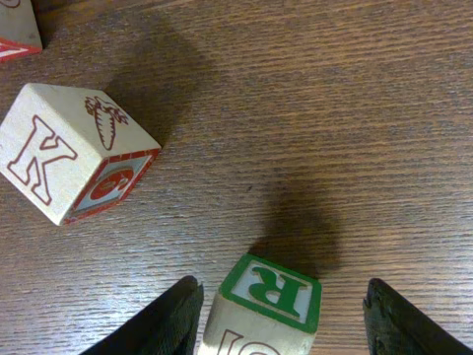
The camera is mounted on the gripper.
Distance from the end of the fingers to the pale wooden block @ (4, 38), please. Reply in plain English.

Measured at the fingertips, my distance to the pale wooden block @ (4, 38) is 122 millimetres.

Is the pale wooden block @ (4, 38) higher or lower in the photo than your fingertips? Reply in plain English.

The pale wooden block @ (4, 38) is higher in the photo.

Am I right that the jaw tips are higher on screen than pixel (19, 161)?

No.

